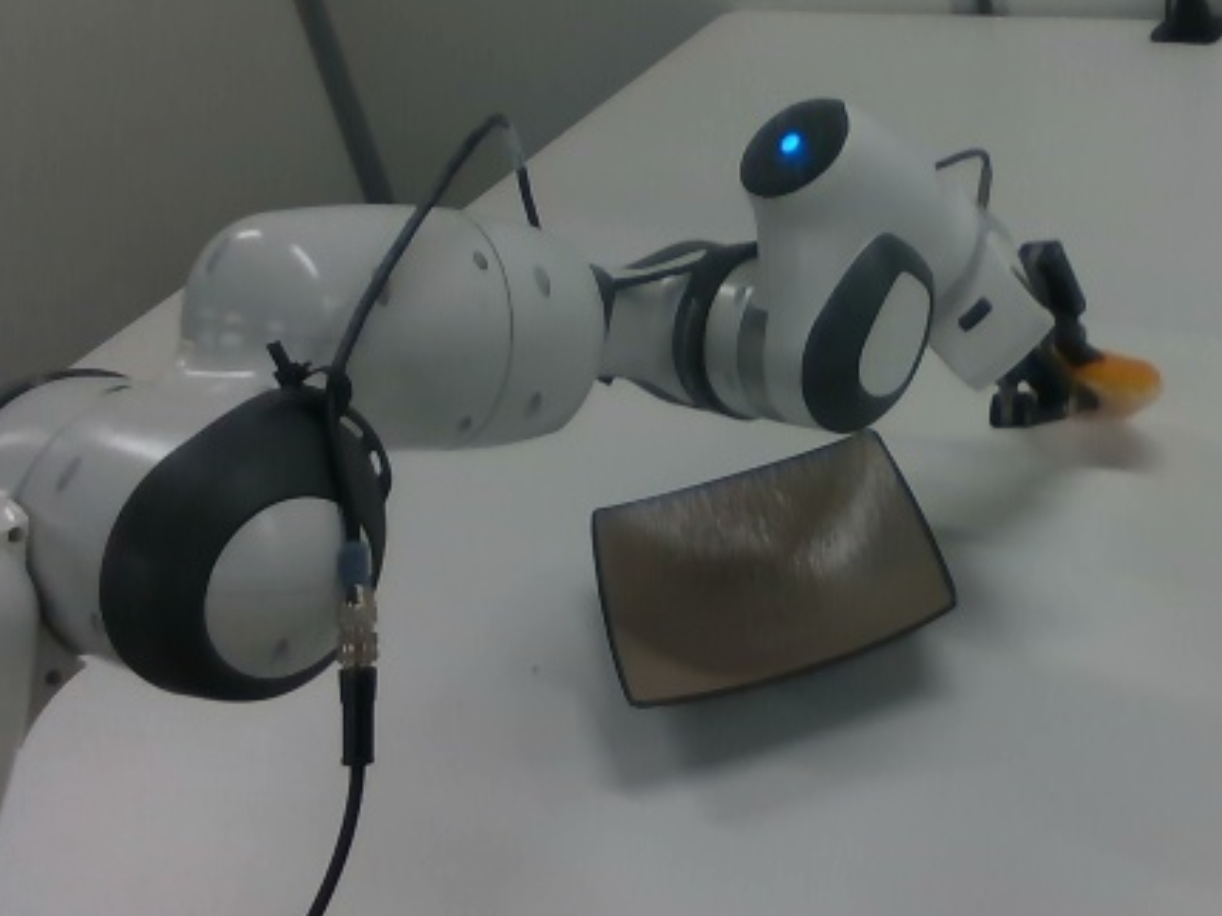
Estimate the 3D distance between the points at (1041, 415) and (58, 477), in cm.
64.1
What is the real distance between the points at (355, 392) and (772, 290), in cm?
28.8
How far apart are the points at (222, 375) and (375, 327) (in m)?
0.062
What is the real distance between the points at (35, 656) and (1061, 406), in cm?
67.8
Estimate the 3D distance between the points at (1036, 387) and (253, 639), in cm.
64.7
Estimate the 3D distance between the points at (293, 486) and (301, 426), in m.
0.032
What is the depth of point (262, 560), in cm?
60.7
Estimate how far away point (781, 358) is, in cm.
92.3
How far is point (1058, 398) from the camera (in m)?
1.148
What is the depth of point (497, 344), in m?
0.737
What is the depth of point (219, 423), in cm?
63.4
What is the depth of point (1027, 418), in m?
1.101
